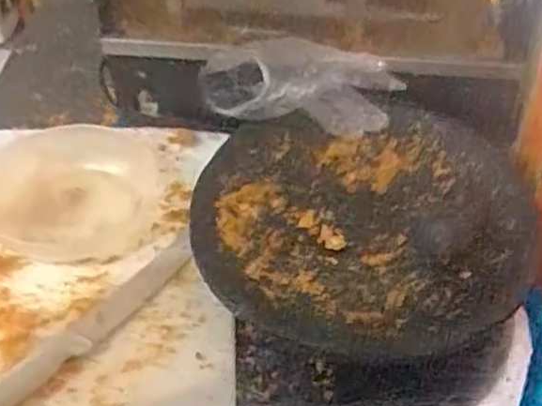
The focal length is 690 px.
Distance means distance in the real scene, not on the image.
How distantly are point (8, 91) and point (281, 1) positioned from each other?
0.380 m

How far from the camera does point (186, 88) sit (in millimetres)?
779

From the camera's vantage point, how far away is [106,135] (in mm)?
807

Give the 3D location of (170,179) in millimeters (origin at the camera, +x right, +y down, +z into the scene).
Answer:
(-107, -25, 777)

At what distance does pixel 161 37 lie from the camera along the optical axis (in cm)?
75.7

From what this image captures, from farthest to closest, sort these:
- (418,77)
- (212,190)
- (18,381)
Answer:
(418,77) → (212,190) → (18,381)

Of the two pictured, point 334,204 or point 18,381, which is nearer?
point 18,381

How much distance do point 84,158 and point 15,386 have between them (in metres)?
0.275

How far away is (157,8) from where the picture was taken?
31.59 inches

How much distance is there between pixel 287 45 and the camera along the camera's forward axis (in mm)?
721

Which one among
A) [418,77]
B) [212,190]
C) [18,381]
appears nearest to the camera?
[18,381]

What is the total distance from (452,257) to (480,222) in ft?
0.172

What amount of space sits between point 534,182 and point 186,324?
38.7cm

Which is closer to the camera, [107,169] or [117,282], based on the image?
[117,282]

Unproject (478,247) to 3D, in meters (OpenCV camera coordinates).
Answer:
(0.203, 0.043, 0.660)

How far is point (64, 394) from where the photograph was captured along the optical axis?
24.06 inches

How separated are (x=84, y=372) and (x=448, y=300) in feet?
1.071

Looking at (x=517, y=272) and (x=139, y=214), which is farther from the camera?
(x=139, y=214)

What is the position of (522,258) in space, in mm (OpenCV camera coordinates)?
(238, 52, 633)

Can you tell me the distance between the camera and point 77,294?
682 mm

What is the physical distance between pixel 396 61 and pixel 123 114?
32.9 cm

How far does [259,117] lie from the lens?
0.772 m

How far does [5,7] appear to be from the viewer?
219.9 cm
